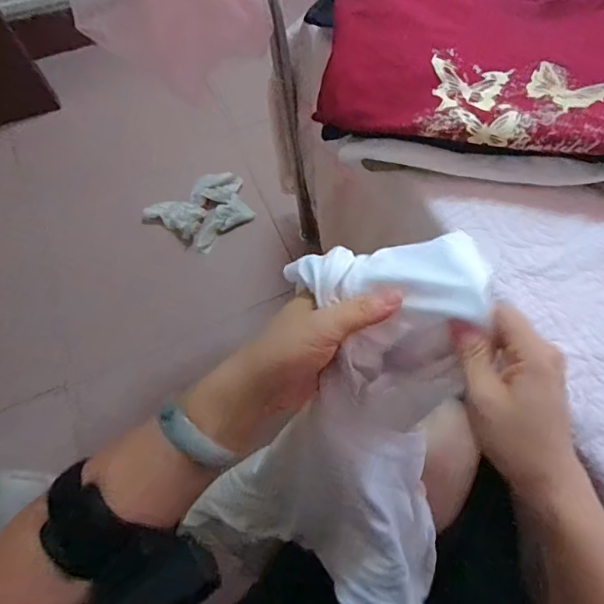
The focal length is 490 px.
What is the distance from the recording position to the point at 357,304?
290mm

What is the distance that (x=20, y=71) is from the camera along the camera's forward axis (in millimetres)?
1401

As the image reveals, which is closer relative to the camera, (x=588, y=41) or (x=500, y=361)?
(x=500, y=361)

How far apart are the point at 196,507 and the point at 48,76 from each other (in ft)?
4.356

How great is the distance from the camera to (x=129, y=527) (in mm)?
312

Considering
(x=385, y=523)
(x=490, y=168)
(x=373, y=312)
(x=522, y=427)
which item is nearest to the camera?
(x=522, y=427)

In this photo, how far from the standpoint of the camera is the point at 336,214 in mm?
768

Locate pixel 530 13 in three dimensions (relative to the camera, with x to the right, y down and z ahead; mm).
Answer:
(256, -322, 498)

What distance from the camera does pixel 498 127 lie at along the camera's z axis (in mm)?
431

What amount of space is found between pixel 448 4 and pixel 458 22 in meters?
0.028

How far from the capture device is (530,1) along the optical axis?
50.1 centimetres

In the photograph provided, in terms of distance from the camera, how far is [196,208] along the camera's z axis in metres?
1.186

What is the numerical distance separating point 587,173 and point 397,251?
0.269 m

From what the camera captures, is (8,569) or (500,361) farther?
(8,569)

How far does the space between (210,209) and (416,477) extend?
92.6cm

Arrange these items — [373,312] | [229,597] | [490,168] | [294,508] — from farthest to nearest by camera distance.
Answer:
[229,597], [490,168], [294,508], [373,312]

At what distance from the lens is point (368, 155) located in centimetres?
47.2

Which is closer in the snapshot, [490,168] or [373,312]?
[373,312]

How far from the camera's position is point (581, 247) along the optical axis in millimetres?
430

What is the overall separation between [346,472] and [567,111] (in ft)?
1.264

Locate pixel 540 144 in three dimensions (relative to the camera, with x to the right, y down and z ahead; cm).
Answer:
(22.7, -14.9, 42.5)

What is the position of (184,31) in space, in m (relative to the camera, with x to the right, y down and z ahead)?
(-0.283, -0.688, 1.288)

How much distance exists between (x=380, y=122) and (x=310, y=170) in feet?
1.167
